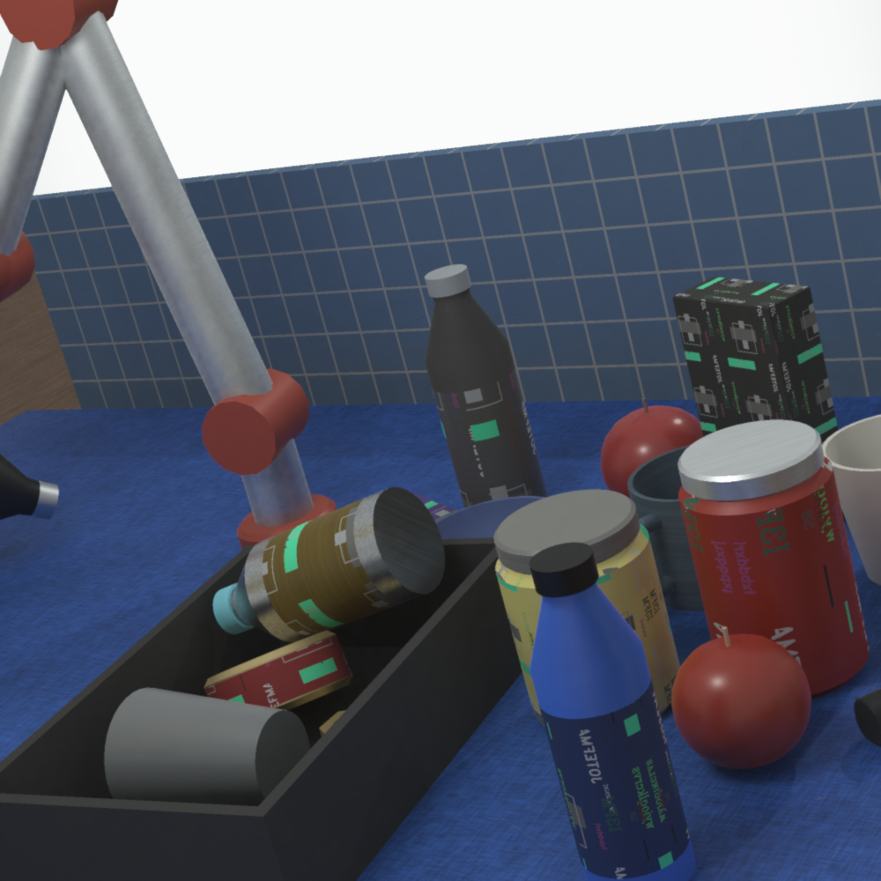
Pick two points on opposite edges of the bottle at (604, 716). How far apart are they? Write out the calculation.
Real size: about 5.3 cm
Edges: (546, 731), (656, 704)
Size in pixels = sqrt((656 - 546)^2 + (731 - 704)^2) = 113 px
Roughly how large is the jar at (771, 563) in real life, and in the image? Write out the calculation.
Real size: about 12.8 cm
Edges: (744, 424), (789, 652)
Size in pixels = sqrt((789 - 744)^2 + (652 - 424)^2) = 232 px
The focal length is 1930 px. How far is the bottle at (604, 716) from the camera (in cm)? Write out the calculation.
Depth = focal length * real size / size in pixels = 1930 * 5.3 / 113 = 90.5 cm
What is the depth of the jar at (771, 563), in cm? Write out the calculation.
Depth = focal length * real size / size in pixels = 1930 * 12.8 / 232 = 106.5 cm
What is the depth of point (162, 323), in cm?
195.2
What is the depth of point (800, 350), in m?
1.210
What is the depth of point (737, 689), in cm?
97.2
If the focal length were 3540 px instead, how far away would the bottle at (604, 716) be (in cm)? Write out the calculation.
Depth = focal length * real size / size in pixels = 3540 * 5.3 / 113 = 166.0 cm
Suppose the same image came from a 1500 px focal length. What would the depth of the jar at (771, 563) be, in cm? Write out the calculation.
Depth = focal length * real size / size in pixels = 1500 * 12.8 / 232 = 82.8 cm
